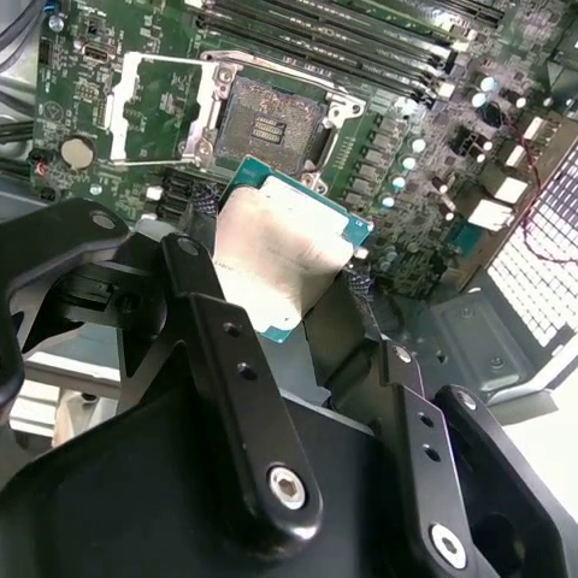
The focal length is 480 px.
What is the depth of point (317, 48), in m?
0.270
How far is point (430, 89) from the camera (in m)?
0.278
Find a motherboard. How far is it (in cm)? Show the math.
Location: (385, 102)
Edge pixels: (34, 148), (540, 148)
Apparent size = 540 − 34 = 506 px
Real size ≈ 31.6 cm
Depth = focal length × real size / apparent size = 480 × 31.6 / 506 = 30.0 cm
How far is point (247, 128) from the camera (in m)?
0.297
